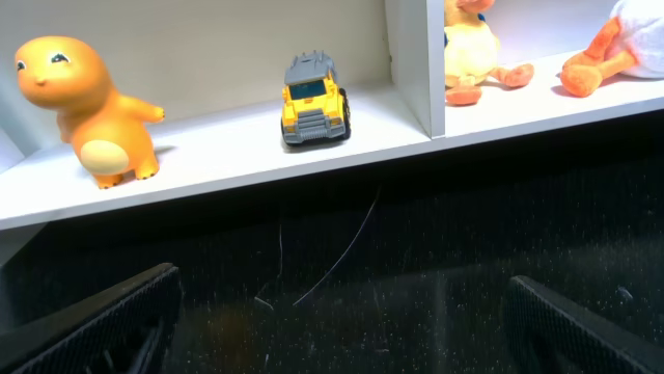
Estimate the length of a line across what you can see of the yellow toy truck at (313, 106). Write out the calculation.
True size ≈ 8.3 cm
Opposite edges: (306, 54), (318, 139)
Size in the image = sqrt((318 - 306)^2 + (139 - 54)^2) = 86 px
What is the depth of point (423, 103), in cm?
29.3
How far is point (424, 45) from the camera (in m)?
0.261
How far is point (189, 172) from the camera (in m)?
0.329
